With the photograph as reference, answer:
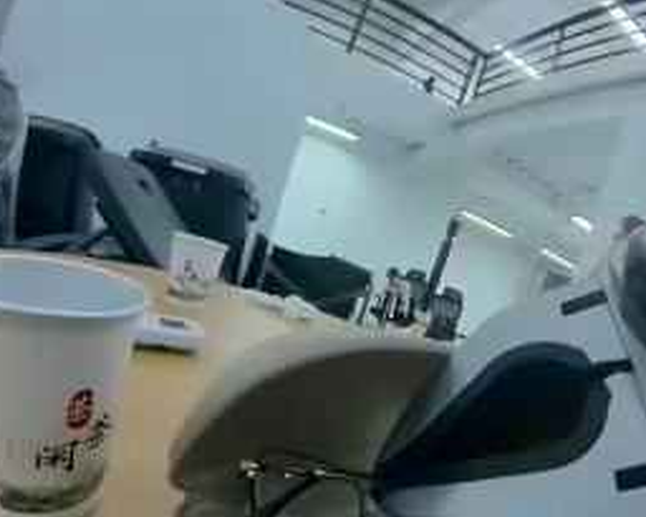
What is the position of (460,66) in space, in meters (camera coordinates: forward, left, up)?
(4.290, -1.537, 2.302)

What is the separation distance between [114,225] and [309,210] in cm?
421.9

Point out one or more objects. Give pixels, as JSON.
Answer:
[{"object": "glasses", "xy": [283, 482]}]

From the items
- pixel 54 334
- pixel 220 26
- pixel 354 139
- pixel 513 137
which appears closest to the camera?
pixel 54 334

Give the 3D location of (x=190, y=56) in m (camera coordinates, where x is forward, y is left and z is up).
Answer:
(2.159, 0.757, 1.187)

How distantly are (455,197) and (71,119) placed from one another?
464.7 cm

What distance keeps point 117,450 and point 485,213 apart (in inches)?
227.47

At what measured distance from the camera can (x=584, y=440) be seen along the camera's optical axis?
0.083m

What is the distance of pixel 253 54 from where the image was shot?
2.300m

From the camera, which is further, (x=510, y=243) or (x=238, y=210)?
(x=510, y=243)

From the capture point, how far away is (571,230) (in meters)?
4.413

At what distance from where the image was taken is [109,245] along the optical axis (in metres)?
0.962

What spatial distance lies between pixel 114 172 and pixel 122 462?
2.535 ft

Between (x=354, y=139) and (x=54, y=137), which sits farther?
(x=354, y=139)

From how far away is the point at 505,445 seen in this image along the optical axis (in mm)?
129

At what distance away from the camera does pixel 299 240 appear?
491.7 cm

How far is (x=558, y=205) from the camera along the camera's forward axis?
4409 millimetres

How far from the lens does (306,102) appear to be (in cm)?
247.1
